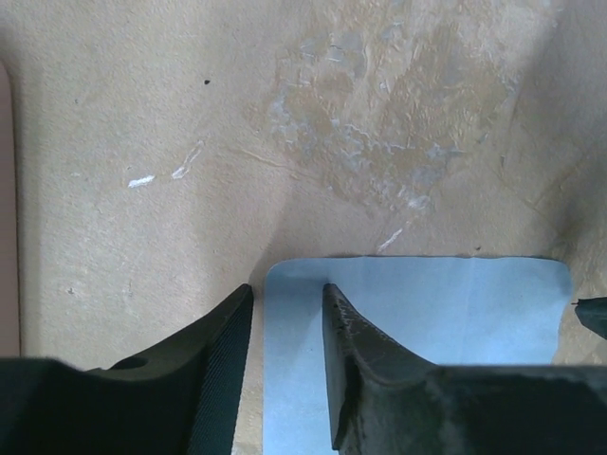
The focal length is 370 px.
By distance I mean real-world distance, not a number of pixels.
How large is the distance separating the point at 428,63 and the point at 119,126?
114mm

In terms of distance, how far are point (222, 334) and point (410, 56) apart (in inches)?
4.51

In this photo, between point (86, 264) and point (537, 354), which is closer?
point (86, 264)

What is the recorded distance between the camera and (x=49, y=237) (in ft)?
0.454

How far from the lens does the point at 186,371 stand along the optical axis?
0.067m

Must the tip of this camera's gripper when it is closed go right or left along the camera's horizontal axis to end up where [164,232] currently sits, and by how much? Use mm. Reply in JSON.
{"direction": "left", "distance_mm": 47}

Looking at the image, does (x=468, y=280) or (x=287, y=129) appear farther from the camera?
(x=468, y=280)

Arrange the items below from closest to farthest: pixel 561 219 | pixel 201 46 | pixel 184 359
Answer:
pixel 184 359 → pixel 201 46 → pixel 561 219

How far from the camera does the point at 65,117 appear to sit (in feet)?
0.417

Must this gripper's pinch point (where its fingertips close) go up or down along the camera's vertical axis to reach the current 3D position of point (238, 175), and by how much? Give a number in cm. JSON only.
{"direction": "up", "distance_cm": 4.6}

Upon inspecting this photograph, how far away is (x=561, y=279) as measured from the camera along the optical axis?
0.546 ft

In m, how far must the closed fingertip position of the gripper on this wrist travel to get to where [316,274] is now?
0.014

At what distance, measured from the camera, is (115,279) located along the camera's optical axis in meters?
0.145

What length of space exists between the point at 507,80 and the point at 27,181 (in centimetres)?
18.2

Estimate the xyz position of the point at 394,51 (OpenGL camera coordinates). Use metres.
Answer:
(0.031, 0.065, -0.132)

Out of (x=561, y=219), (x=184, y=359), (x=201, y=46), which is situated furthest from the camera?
(x=561, y=219)

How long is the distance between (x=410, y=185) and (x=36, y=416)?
0.446 ft

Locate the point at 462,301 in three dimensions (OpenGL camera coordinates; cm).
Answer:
(6.9, -3.2, -16.5)

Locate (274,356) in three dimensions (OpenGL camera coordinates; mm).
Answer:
(-15, -56, -163)

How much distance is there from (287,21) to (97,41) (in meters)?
0.064

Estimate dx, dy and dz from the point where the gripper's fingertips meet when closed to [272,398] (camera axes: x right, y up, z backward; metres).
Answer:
(-0.008, -0.052, -0.021)

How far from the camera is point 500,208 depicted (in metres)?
0.154

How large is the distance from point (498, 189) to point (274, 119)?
95mm

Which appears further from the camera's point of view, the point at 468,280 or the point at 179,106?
the point at 468,280

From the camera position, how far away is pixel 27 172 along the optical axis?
0.430 ft

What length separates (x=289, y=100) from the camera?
5.25 inches

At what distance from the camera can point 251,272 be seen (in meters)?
0.151
